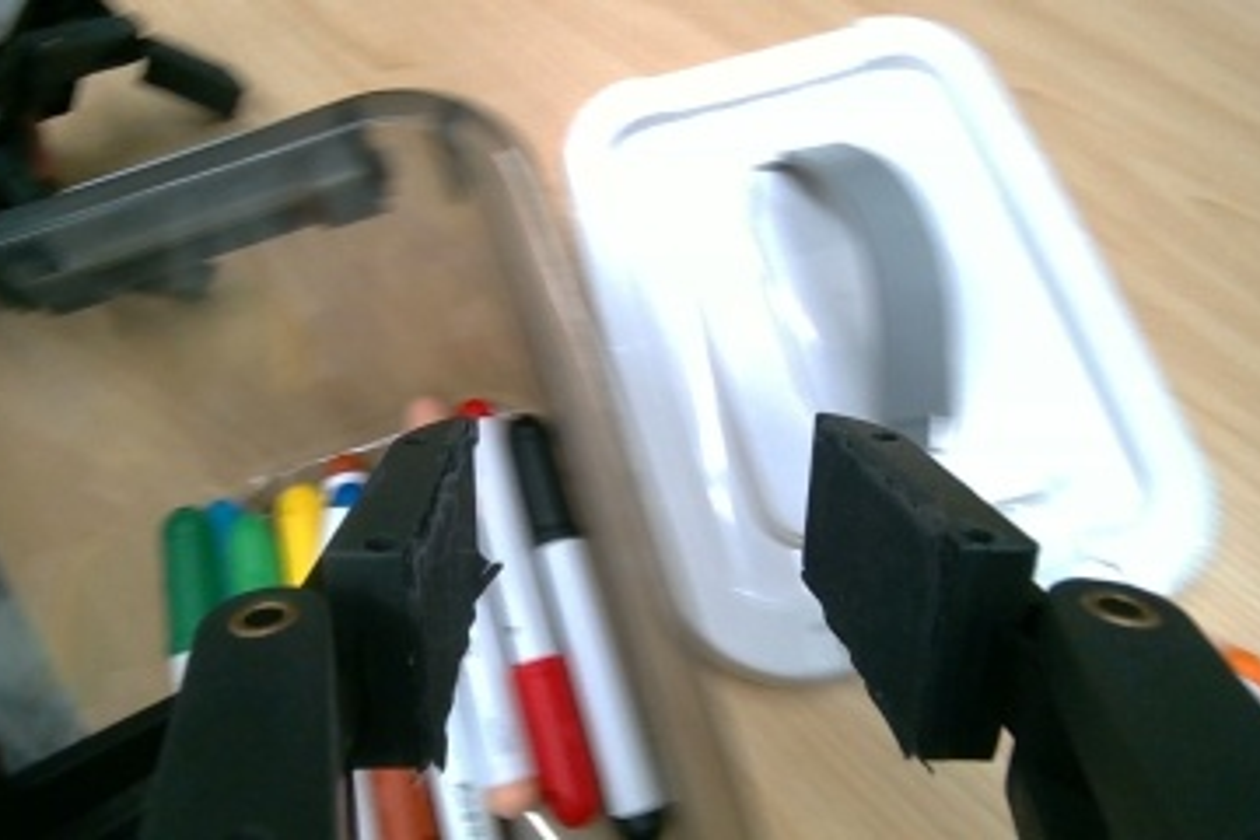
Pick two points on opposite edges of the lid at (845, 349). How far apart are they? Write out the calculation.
Actual span ≈ 16.9 cm
Edges: (625, 406), (1109, 281)
Span in the image = √((1109 − 625)² + (406 − 281)²) = 500 px
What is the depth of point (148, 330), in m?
0.209
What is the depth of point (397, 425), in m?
0.282
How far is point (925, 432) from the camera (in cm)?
23.9
